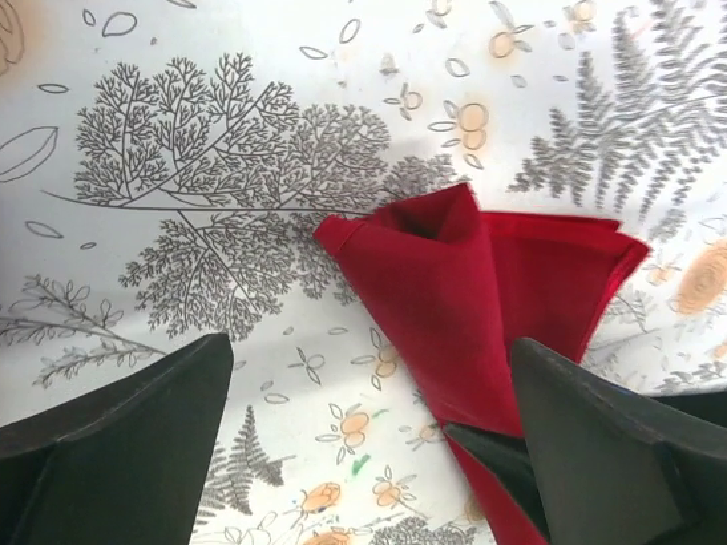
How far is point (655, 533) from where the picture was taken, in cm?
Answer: 7.2 cm
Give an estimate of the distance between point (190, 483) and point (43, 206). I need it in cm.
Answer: 8.2 cm
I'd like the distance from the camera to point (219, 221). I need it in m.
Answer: 0.159 m
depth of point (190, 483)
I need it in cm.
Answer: 12.1 cm
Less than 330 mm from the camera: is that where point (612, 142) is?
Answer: yep
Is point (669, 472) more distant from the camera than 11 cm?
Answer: nope
